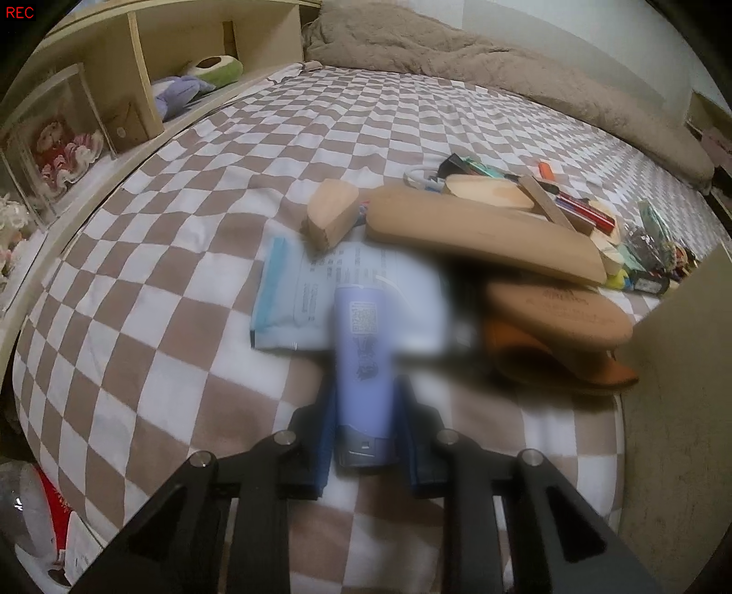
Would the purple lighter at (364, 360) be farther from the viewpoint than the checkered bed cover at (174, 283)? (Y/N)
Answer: N
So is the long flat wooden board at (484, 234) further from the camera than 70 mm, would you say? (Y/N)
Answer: Y
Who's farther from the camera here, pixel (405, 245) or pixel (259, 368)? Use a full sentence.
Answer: Measured from the camera, the farther of pixel (405, 245) and pixel (259, 368) is pixel (405, 245).
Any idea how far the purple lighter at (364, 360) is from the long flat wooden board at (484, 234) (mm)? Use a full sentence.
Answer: From the purple lighter at (364, 360) to the long flat wooden board at (484, 234) it is 101 mm.
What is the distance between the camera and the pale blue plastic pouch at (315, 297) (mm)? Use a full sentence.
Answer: The depth of the pale blue plastic pouch at (315, 297) is 136 mm.
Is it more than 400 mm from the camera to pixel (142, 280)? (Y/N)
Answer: N
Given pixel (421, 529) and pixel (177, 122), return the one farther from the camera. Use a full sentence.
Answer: Seen from the camera, of pixel (421, 529) and pixel (177, 122) the further one is pixel (177, 122).
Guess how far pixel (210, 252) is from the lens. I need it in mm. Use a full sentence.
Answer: Seen from the camera, pixel (210, 252) lies at a depth of 168 mm.
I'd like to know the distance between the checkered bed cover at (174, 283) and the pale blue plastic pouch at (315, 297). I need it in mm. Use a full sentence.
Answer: The Euclidean distance from the checkered bed cover at (174, 283) to the pale blue plastic pouch at (315, 297) measures 102 mm.
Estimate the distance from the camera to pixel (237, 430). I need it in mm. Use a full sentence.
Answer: The camera depth at pixel (237, 430) is 108 mm.
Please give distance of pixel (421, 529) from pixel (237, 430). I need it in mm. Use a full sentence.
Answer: The actual distance between pixel (421, 529) and pixel (237, 430) is close to 90 mm.
